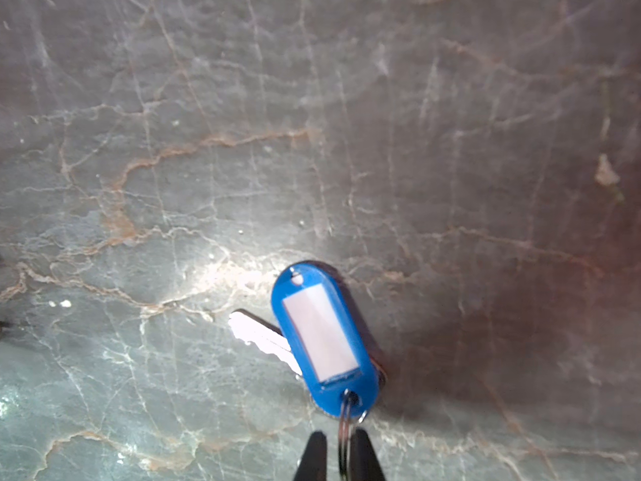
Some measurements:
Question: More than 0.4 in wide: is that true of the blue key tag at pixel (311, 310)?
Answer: yes

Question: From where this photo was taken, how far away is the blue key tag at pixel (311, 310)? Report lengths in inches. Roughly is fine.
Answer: That's 4 in.

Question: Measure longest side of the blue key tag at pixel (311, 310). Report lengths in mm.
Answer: Estimated 50 mm.

